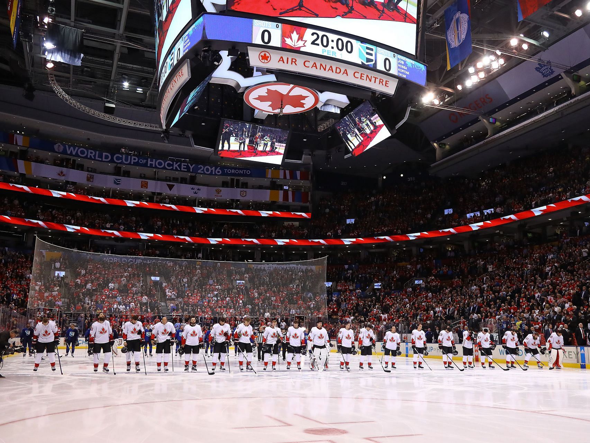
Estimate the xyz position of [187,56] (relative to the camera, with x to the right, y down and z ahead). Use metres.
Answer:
(-2.64, -4.06, 12.64)

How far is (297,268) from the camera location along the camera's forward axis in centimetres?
2624

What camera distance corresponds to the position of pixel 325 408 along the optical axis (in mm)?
8874

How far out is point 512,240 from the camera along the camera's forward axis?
40277mm

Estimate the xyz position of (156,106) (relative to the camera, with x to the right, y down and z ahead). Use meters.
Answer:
(-10.29, -8.55, 38.17)

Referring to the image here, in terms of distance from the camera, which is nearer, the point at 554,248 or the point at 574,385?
the point at 574,385

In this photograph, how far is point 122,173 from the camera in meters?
48.2

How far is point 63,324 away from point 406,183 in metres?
34.5

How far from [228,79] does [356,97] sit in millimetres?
4149

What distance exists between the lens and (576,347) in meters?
21.6

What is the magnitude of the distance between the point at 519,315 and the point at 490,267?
10170 millimetres

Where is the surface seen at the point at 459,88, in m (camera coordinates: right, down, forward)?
(9.66, -7.79, 29.84)

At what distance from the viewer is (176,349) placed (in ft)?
78.5

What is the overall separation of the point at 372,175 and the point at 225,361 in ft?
110

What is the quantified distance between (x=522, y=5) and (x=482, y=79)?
1466cm

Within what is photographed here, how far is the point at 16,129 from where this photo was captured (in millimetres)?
42941

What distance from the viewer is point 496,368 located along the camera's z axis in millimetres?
21981

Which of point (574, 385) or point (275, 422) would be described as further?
point (574, 385)

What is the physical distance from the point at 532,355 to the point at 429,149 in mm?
24520

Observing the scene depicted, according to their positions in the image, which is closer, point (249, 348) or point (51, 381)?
point (51, 381)

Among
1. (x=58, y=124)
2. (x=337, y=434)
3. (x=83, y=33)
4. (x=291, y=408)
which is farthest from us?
(x=58, y=124)

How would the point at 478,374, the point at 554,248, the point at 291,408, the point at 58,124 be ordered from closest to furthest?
the point at 291,408 < the point at 478,374 < the point at 554,248 < the point at 58,124

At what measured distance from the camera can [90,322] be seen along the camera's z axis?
25.1 metres
